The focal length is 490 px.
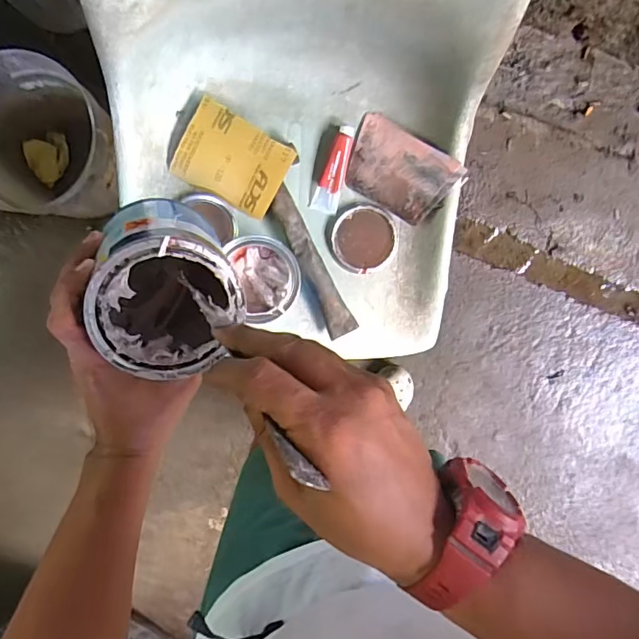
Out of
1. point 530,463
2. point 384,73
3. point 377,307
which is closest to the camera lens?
point 384,73

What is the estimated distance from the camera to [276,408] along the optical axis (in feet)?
0.789

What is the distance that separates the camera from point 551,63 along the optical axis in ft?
4.220

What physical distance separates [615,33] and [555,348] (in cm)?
78.4

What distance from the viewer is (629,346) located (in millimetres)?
1316

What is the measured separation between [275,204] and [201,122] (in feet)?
0.454

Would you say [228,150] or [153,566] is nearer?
[228,150]

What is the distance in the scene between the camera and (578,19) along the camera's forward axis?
1185 mm

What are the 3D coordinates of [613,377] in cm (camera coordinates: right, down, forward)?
(79.0, 15.5, 132.8)

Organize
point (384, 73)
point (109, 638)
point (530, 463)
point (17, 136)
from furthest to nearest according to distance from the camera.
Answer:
point (530, 463)
point (17, 136)
point (384, 73)
point (109, 638)

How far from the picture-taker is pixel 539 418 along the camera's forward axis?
4.386 ft

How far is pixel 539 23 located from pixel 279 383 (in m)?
1.429

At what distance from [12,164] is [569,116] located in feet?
4.559

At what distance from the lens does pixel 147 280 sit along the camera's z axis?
421 millimetres

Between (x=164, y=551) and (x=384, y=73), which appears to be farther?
(x=164, y=551)

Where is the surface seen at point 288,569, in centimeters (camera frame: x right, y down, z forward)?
(-3.3, 26.6, 52.6)

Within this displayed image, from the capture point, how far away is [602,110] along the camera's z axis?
4.175 ft

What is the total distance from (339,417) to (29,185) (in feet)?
4.243

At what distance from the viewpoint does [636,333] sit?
4.309ft

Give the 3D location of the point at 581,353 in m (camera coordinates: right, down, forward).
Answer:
(0.702, 0.092, 1.325)

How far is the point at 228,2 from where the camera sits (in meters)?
0.507

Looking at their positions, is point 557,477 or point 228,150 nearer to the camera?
point 228,150

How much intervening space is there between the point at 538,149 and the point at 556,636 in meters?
1.253
